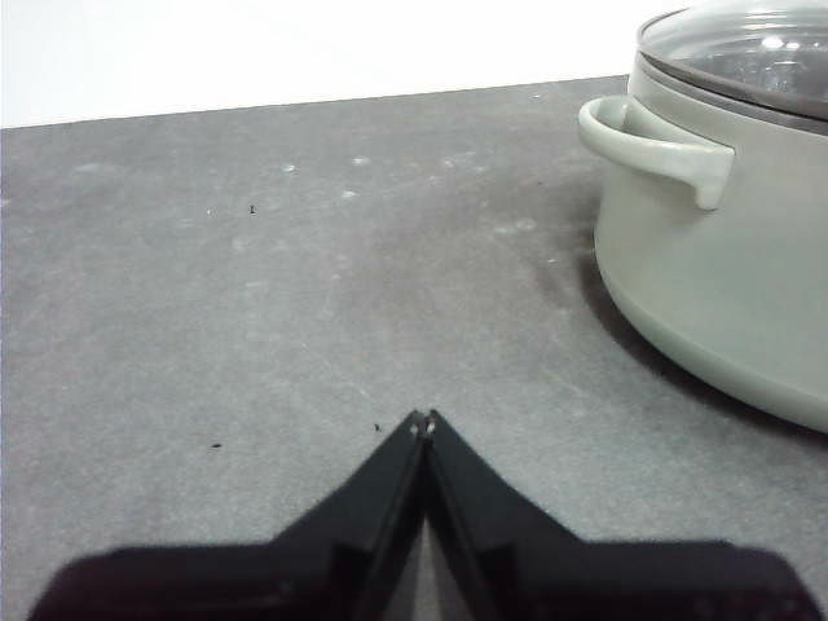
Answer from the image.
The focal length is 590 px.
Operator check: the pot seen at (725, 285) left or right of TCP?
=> right
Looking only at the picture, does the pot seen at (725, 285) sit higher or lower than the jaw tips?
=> higher
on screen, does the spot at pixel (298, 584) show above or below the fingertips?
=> below
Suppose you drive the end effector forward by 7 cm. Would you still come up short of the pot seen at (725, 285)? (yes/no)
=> yes
